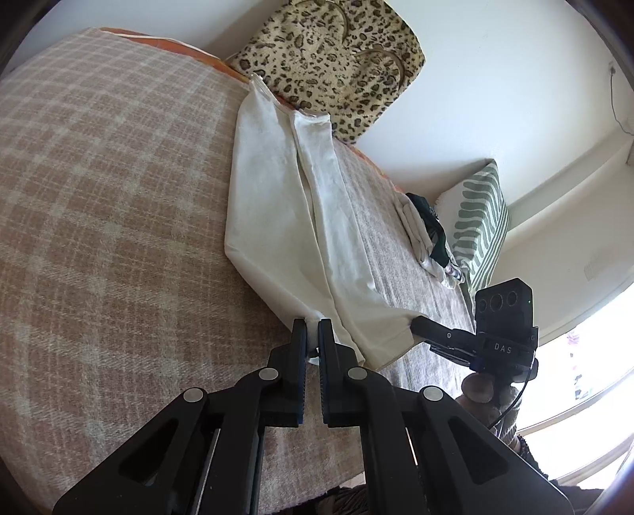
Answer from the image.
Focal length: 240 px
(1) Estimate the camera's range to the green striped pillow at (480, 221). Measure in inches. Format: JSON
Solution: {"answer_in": 31}
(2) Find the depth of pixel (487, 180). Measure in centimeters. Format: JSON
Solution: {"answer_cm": 78}
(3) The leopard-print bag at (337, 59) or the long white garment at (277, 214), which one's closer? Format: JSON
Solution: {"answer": "long white garment"}
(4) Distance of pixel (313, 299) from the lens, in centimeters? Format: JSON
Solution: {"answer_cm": 21}
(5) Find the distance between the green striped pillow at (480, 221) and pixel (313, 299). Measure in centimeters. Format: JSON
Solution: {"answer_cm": 91}
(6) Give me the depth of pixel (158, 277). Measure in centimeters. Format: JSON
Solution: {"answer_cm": 13}
